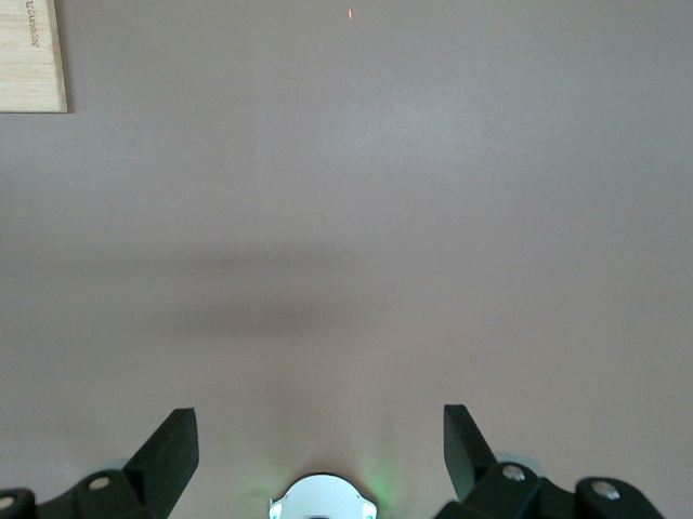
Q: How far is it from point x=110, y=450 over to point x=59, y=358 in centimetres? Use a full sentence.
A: As the crow flies, point x=110, y=450 to point x=59, y=358 is 19 cm.
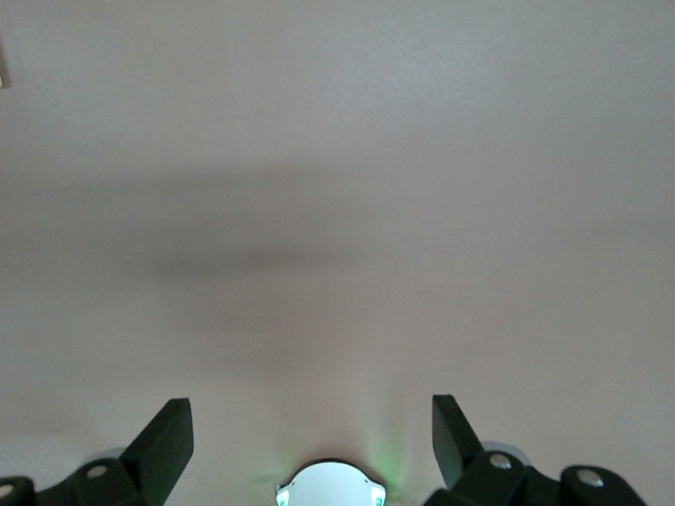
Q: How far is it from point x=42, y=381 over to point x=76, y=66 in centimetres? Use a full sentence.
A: As the crow flies, point x=42, y=381 to point x=76, y=66 is 48 cm.
